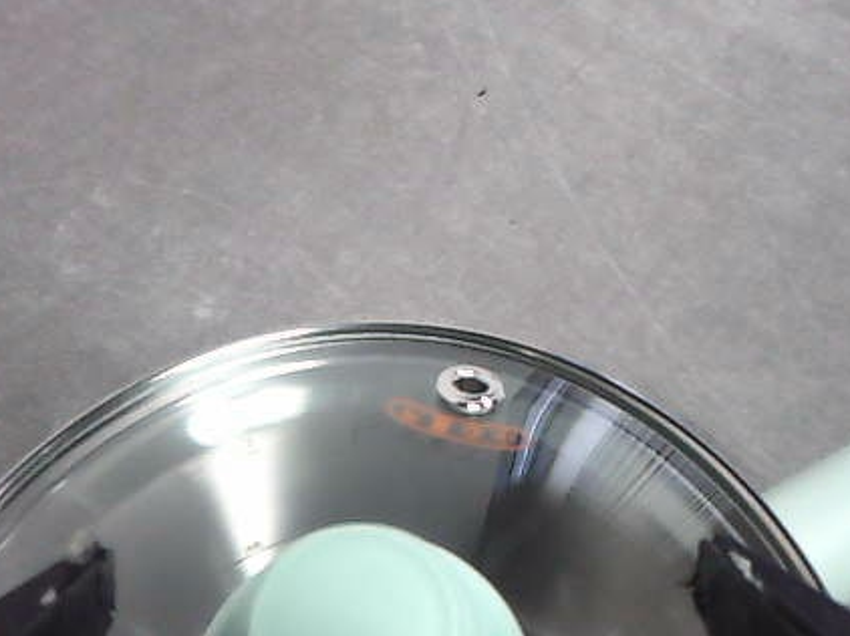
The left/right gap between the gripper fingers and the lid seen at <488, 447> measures 1.4 cm right.
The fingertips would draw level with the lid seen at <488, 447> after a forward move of 5.1 cm.
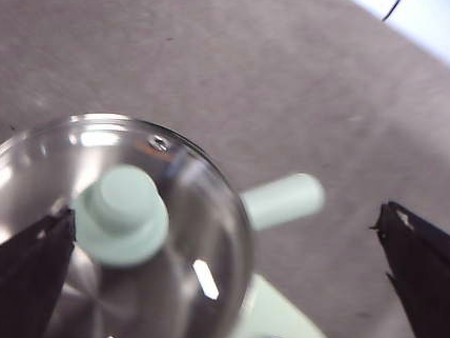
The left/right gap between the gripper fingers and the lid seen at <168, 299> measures 3.2 cm left.
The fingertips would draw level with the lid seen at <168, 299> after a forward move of 9.1 cm.
